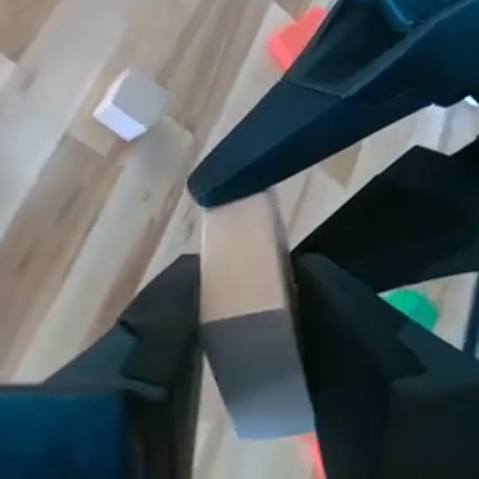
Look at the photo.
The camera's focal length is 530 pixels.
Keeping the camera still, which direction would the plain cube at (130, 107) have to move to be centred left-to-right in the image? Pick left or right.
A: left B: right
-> B
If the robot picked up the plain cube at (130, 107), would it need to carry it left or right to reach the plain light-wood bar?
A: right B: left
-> A
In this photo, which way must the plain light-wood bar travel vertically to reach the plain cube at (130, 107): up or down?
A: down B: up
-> B
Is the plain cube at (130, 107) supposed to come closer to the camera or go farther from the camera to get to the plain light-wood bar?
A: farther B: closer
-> B
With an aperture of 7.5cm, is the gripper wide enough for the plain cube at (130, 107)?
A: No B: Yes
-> B
